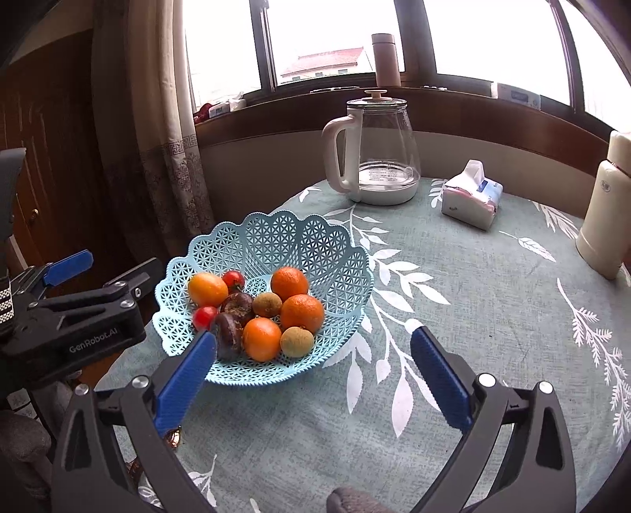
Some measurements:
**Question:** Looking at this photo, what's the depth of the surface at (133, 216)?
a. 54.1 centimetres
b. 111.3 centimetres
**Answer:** b.

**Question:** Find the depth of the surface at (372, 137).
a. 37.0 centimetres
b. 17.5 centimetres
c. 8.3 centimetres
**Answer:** a.

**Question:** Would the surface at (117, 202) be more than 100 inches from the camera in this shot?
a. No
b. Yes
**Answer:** a.

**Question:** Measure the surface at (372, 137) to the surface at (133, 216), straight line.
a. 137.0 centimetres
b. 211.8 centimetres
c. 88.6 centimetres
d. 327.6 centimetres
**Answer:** a.

